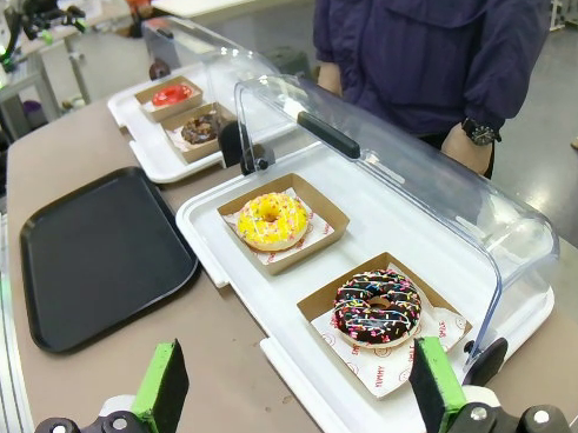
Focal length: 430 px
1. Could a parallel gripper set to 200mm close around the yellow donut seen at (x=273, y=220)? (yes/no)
yes
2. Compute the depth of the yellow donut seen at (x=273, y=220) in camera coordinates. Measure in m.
0.559m
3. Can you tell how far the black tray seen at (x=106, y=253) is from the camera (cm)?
57.7cm
